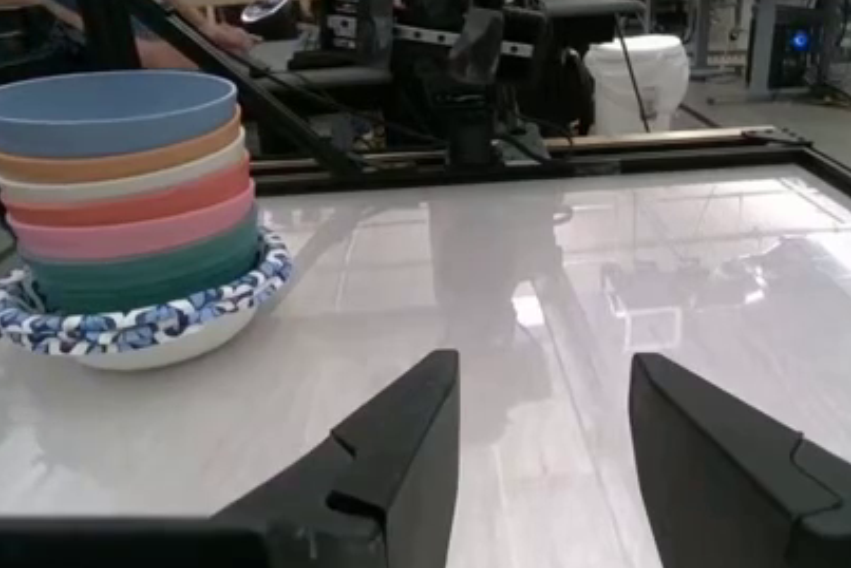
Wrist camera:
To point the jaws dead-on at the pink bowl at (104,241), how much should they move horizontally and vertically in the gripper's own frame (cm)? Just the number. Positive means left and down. [+22.6, +7.0]
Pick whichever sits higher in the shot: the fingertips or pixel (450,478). the fingertips
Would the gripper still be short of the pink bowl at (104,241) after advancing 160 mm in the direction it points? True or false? true
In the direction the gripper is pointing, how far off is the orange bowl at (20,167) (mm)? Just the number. 271
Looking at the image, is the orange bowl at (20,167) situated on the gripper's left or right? left
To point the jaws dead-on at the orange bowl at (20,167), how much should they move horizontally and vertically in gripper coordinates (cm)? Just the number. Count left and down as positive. [+26.2, +2.5]
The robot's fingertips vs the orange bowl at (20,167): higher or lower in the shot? lower
